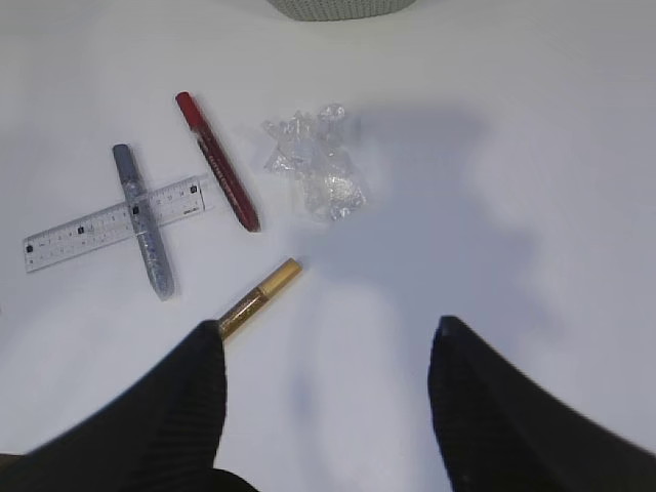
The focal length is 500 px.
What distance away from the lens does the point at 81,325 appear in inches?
15.23

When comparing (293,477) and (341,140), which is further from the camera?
(341,140)

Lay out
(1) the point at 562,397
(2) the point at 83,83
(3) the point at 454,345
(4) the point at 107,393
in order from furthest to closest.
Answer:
(2) the point at 83,83
(4) the point at 107,393
(1) the point at 562,397
(3) the point at 454,345

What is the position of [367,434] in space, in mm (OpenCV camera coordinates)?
(25, 141, 345)

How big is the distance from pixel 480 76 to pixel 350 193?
0.437 ft

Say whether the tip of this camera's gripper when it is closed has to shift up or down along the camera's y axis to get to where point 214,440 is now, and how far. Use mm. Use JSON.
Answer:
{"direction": "down", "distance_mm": 20}

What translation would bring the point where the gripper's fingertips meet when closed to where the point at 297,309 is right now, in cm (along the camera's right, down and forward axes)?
(-2.3, 3.5, 24.6)

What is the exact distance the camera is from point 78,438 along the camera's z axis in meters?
0.07

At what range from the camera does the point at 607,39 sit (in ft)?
1.24

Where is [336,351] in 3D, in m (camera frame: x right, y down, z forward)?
(0.005, 0.088, 0.358)

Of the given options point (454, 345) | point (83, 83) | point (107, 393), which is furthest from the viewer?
point (83, 83)

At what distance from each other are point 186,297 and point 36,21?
11.42 inches

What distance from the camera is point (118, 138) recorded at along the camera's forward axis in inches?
16.34

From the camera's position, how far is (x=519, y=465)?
72mm

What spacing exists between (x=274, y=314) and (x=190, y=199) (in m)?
0.11

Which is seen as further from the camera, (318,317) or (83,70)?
(83,70)

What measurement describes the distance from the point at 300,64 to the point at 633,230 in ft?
0.90

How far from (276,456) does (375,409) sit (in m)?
0.08

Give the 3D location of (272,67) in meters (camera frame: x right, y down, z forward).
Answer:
(-0.047, -0.130, 0.410)

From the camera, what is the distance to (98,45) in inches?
17.16

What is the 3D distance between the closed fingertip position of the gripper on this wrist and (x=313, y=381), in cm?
25.0

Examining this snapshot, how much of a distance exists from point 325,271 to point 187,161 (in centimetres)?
14.3

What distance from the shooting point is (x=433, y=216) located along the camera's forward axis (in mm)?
368

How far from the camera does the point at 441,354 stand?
0.11 metres

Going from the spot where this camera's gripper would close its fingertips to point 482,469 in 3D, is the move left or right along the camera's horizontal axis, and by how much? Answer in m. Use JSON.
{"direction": "right", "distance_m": 0.028}

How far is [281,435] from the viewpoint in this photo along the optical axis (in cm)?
35.2

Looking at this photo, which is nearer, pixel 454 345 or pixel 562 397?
pixel 454 345
